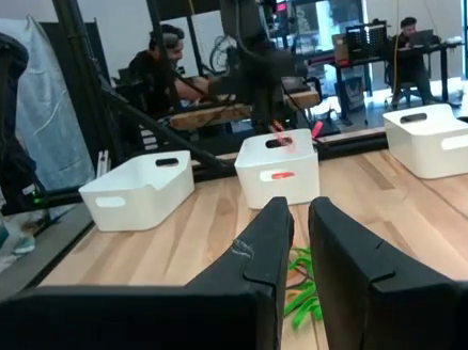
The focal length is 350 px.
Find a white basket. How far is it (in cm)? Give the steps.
Location: (134, 196)
Edge pixels: (92, 218), (191, 169)
Span in pixels = sqrt((191 - 92)^2 + (218 - 169)^2) = 110 px
Real span: about 19.6 cm
Distance from the camera = focal length * real span / span in pixels = 350 * 19.6 / 110 = 62.4 cm
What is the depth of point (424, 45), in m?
3.381
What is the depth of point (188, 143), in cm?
77.8
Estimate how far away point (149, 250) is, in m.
0.519
